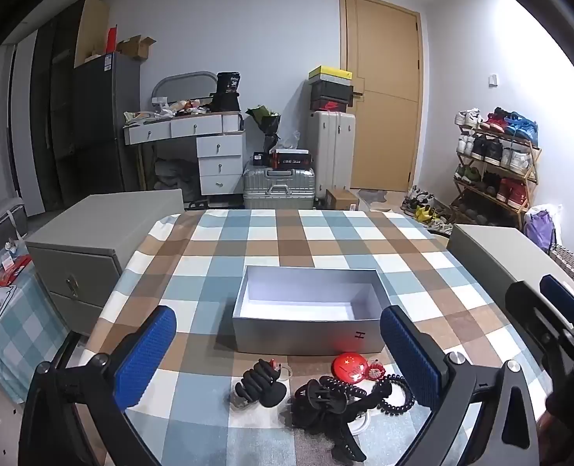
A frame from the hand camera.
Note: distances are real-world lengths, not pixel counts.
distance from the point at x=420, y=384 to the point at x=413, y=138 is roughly 2.7 meters
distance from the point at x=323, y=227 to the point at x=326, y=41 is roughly 2.1 meters
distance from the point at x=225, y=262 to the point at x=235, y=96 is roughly 1.6 meters
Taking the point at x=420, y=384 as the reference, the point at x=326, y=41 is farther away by 1.6 meters.
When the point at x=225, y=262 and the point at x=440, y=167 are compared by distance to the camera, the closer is the point at x=225, y=262.
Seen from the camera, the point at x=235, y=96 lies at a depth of 1.5 meters.
